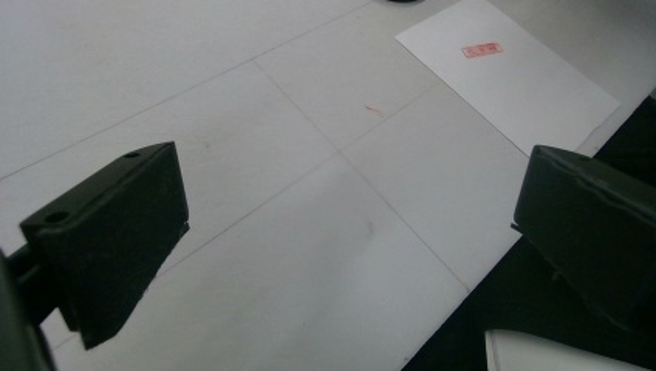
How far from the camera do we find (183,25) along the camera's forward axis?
235 mm

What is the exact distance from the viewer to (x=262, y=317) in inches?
6.29

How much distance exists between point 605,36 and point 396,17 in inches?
7.50

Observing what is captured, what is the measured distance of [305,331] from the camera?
160mm

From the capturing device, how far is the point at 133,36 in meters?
0.23

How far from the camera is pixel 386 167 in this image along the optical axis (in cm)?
20.6

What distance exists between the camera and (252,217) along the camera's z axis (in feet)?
0.59

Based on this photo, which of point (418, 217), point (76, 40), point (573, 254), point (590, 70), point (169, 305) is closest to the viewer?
point (573, 254)

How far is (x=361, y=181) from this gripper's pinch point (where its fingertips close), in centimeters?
9.3

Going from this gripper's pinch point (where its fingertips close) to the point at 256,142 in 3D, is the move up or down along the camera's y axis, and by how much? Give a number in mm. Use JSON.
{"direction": "up", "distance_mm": 21}

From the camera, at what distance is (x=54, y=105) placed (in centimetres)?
19.4

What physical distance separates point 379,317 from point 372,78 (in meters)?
0.16

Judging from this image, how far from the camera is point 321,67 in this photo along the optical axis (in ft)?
0.77

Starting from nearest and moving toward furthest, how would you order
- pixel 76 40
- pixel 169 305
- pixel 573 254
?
pixel 573 254 → pixel 169 305 → pixel 76 40

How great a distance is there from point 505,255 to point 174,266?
0.590 ft

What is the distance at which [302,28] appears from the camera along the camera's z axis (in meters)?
0.25

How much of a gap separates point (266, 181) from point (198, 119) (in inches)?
2.32

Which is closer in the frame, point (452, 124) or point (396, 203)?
point (396, 203)

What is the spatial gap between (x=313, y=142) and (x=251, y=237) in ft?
0.23

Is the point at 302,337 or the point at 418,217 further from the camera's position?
the point at 418,217

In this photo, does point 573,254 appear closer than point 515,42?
Yes

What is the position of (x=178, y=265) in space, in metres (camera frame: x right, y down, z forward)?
(-0.074, 0.039, 0.165)

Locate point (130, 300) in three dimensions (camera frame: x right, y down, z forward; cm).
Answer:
(-4.1, 2.4, 6.9)

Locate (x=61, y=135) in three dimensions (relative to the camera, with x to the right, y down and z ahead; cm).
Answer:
(-15.0, -2.8, 18.7)

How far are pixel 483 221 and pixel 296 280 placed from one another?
11.5 centimetres

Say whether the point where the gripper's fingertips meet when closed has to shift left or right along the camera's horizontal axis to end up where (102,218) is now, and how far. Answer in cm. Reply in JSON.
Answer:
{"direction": "left", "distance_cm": 4.6}

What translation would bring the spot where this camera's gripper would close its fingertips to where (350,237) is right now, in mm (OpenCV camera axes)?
(7, 33, 76)
